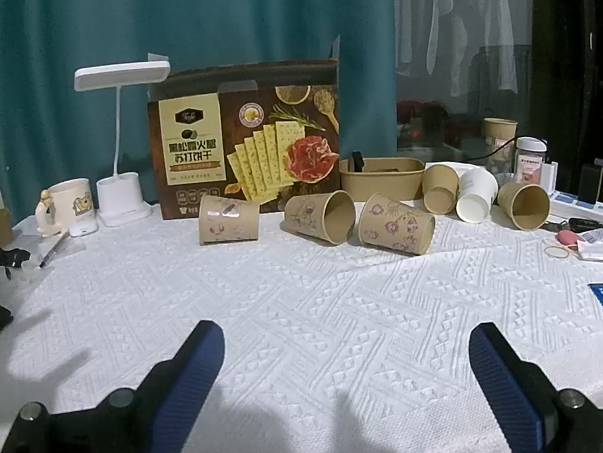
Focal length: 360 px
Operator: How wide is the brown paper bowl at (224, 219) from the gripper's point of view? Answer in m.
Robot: about 0.060 m
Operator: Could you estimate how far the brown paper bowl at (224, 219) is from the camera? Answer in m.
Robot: about 0.475 m
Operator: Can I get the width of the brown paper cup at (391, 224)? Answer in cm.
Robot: about 6.0 cm
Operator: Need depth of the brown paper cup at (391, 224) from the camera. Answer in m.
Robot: about 0.441 m
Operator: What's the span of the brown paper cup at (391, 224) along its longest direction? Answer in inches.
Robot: about 3.7 in
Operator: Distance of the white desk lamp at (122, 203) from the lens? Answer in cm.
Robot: about 58.7 cm
